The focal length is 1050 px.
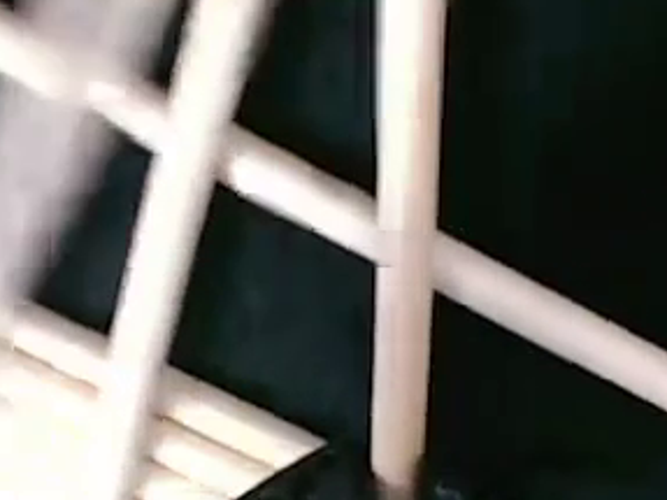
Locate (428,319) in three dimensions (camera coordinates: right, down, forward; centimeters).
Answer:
(1.1, 0.8, 12.0)

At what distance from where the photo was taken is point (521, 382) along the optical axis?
4.79 inches

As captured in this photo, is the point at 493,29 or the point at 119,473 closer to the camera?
the point at 493,29

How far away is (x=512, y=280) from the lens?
4.55 inches

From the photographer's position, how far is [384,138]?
113mm

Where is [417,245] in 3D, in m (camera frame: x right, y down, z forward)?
(0.009, -0.001, 0.115)

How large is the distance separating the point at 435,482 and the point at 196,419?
0.100 feet

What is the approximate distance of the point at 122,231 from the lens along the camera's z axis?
0.122m

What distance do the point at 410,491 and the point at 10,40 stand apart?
6.7 centimetres

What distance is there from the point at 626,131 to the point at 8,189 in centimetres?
6.8

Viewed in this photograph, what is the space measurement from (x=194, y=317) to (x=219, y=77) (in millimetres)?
29

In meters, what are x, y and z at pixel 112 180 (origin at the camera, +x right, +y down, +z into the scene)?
(-0.024, -0.007, 0.120)

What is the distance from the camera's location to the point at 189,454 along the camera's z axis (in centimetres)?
13.1

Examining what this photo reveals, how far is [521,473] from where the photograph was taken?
0.127 m

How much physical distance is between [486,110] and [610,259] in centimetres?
2.1

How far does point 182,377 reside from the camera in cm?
12.8

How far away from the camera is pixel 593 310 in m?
0.116

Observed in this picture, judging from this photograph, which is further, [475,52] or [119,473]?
[119,473]

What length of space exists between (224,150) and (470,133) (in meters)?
0.027

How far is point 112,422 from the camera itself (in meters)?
0.131
